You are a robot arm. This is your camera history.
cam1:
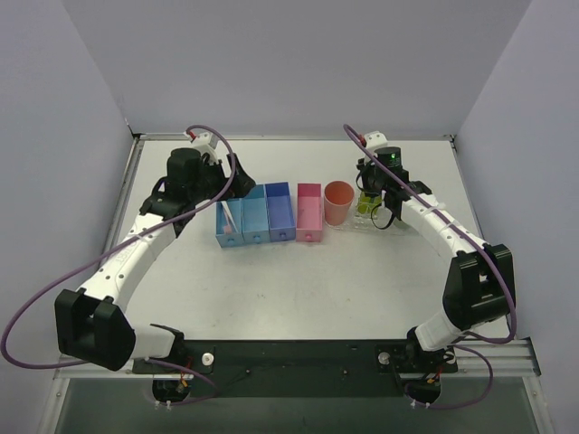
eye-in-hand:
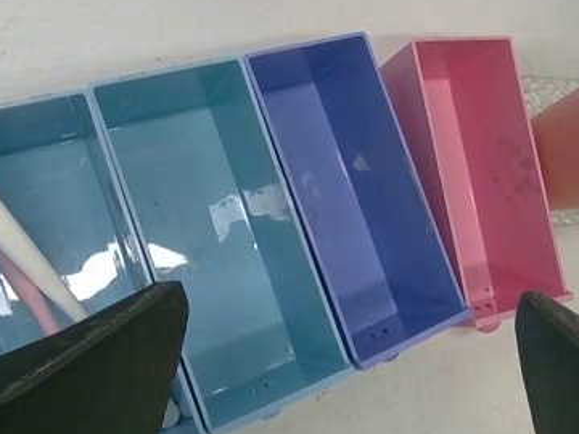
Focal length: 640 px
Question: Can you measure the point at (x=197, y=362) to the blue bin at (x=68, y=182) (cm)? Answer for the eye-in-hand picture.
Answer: Looks like 11.7 centimeters.

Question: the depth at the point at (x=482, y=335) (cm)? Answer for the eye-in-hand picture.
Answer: It's 42.2 centimeters away.

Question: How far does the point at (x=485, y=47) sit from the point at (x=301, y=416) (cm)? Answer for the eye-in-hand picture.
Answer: About 25.1 centimeters apart.

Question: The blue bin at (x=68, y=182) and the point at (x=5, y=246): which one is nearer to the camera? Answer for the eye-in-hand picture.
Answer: The point at (x=5, y=246).

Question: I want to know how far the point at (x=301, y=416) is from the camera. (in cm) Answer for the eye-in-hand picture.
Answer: Looks like 37.2 centimeters.

